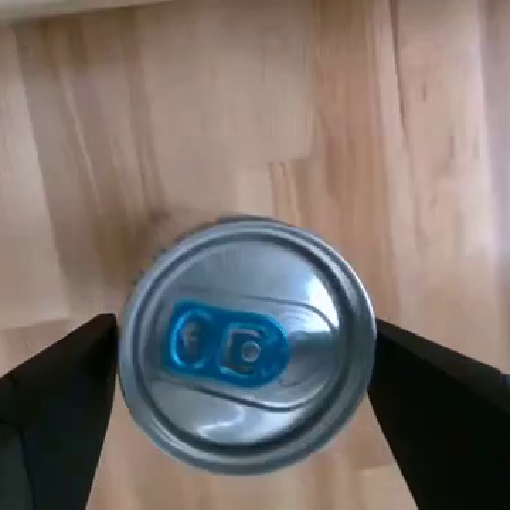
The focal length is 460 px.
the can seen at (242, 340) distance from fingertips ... 0.02 metres
